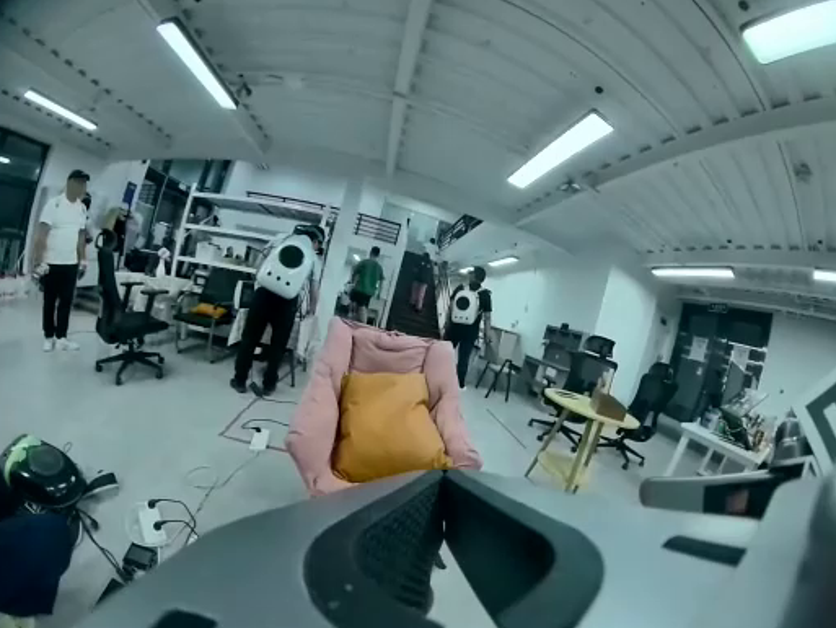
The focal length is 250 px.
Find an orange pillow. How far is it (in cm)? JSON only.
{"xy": [387, 429], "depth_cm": 79.4}
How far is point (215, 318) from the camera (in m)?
1.972
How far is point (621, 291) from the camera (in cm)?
327.6
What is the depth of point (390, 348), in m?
1.165
